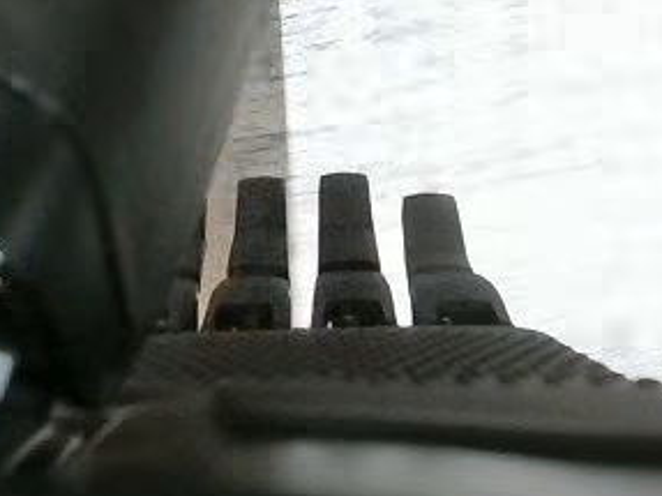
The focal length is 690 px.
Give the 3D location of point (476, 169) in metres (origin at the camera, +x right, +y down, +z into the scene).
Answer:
(0.114, -0.064, 0.562)

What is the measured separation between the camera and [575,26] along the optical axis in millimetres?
534

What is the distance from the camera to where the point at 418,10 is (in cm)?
52.4

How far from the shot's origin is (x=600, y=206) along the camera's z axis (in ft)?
1.900

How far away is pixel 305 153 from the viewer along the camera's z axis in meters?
0.555

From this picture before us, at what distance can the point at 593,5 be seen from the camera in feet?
1.739

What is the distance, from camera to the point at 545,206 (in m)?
0.576

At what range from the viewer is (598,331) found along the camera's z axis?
1.990 ft

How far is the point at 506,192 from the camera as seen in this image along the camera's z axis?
56.9 cm

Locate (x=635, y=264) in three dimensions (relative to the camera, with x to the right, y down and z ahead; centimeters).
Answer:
(23.9, 0.9, 59.3)

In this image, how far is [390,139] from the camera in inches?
21.76
